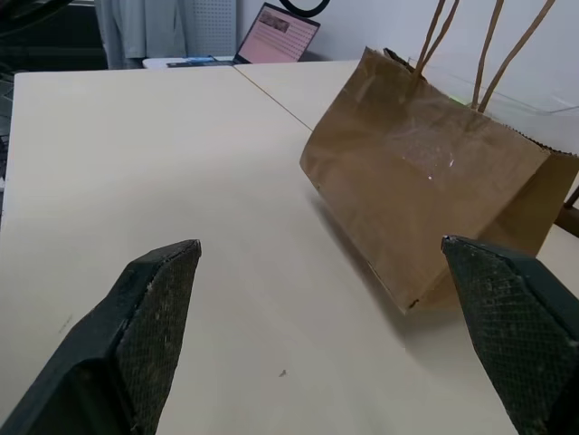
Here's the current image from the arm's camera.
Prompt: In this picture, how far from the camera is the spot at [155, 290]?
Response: The spot at [155, 290] sits about 7 cm away.

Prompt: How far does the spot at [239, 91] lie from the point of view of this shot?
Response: Close to 60 cm.

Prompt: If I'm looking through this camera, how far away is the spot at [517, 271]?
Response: I'd say 7 cm.

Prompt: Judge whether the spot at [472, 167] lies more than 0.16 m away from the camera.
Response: yes

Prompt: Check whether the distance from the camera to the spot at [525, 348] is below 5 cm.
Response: no

